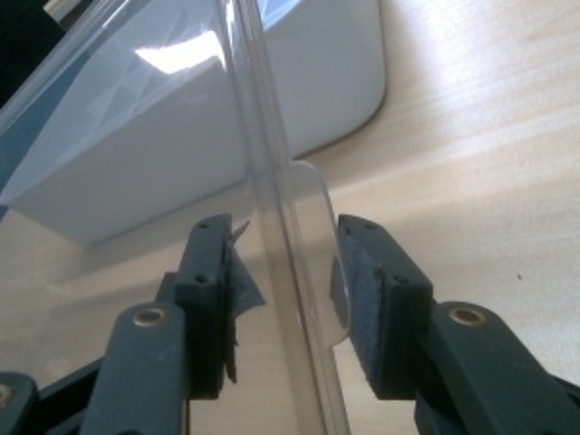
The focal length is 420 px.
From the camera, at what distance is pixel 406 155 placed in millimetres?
219

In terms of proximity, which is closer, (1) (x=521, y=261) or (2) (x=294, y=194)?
(2) (x=294, y=194)

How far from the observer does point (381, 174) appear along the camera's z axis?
0.221 m

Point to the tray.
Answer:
[319, 76]

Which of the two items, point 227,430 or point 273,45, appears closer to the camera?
point 227,430

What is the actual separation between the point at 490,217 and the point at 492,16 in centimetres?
13.0

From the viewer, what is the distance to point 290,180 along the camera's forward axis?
3.96 inches

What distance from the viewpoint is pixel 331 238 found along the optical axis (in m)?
0.098

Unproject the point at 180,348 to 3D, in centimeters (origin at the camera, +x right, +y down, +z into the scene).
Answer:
(-1.6, 1.9, 6.0)

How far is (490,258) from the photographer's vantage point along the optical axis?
167 millimetres

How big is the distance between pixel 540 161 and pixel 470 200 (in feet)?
0.095

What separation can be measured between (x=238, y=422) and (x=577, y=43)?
8.32 inches

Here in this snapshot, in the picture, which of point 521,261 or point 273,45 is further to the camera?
point 273,45

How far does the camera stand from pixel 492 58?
22.3 centimetres

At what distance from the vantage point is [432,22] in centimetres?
26.7

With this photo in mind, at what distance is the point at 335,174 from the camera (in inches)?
9.46

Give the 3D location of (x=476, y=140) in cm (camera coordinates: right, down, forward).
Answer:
(8.4, -3.5, 20.1)
